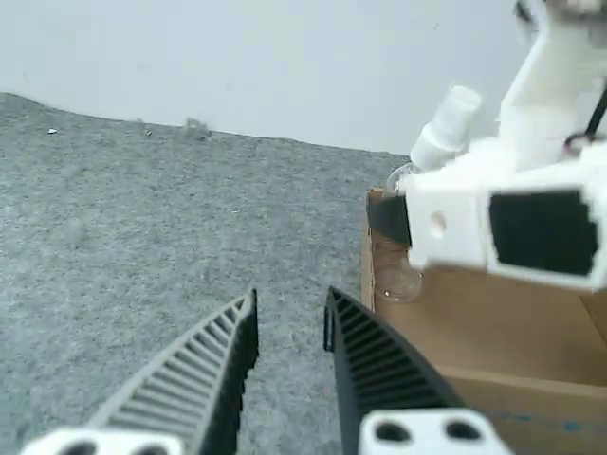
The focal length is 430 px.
Q: between point [258, 238] and point [404, 83] which is further from camera
Options: point [258, 238] | point [404, 83]
A: point [404, 83]
Q: Which is closest to the camera between point [137, 352] and point [126, 257]?
Options: point [126, 257] | point [137, 352]
A: point [137, 352]
Q: Find the real distance, not the image one, between point [126, 257] and point [355, 230].
Options: 19.6 centimeters | 9.4 centimeters
A: 19.6 centimeters
Q: What's the range from the camera to point [240, 62]?
Options: 51.0 centimeters | 84.7 centimeters
A: 51.0 centimeters
Q: How far away does point [267, 389] sit from the point where this was shot?
Options: 63.5 centimeters | 40.2 centimeters | 100.3 centimeters | 25.5 centimeters
A: 25.5 centimeters
